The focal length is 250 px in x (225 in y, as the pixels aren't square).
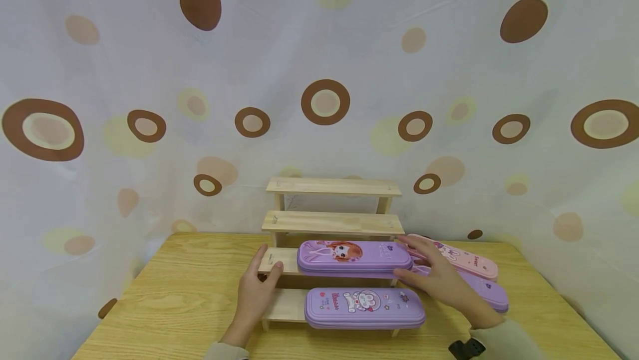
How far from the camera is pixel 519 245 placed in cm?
72.9

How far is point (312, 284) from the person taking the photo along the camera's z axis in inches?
21.68

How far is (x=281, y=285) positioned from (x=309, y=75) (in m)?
0.480

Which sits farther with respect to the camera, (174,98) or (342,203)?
(342,203)

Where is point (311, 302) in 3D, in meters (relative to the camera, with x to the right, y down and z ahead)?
(-0.004, 0.245, 0.451)

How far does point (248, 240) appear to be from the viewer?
2.358 ft

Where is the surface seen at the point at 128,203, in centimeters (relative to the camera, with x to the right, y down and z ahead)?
(-42.1, 5.7, 56.2)

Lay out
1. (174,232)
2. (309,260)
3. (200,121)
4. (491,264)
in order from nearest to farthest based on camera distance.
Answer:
1. (309,260)
2. (200,121)
3. (491,264)
4. (174,232)

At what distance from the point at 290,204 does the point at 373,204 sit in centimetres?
21.7

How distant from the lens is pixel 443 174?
64.3 cm

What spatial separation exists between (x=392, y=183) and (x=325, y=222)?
18.2 cm

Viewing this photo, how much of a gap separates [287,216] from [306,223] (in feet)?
0.159

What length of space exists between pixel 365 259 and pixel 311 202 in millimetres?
239

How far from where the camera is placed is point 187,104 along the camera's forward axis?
19.66 inches

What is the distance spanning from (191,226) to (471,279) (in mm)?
731

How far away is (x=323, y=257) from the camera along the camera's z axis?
46.5 centimetres

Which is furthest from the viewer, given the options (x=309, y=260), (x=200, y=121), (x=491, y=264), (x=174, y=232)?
(x=174, y=232)

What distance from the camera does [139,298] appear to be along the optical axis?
542mm

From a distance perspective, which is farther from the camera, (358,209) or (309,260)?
(358,209)

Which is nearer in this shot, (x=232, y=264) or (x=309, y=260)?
(x=309, y=260)

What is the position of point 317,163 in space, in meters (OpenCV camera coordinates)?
(0.010, -0.047, 0.605)

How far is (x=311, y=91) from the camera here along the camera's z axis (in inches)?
19.58

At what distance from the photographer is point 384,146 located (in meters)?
0.589
